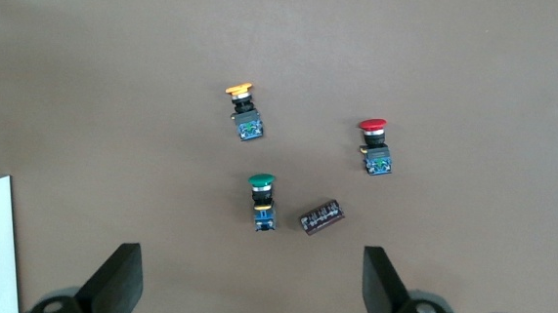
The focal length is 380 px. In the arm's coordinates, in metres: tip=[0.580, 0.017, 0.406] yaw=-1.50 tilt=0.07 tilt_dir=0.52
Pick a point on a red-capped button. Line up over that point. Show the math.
Red-capped button: at (374, 124)
Where the gripper would land: (279, 143)
Error right in the picture ≈ 0.137 m
Error up in the picture ≈ 0.028 m
Picture right, in the arm's axes = (cos(yaw), sin(yaw)) = (cos(-1.50), sin(-1.50)) = (0.071, -0.997)
Picture up, in the arm's axes = (-sin(yaw), cos(yaw)) = (0.997, 0.071)
Move = error right × picture right + error up × picture up = 0.137 × (0.071, -0.997) + 0.028 × (0.997, 0.071) = (0.038, -0.135) m
Goal = tip + move = (0.580, 0.017) + (0.038, -0.135) = (0.618, -0.118) m
Length of the move = √(0.038² + (-0.135)²) = 0.140 m
Lined up before moving (within 0.02 m)? 0.140 ≥ 0.02, so no
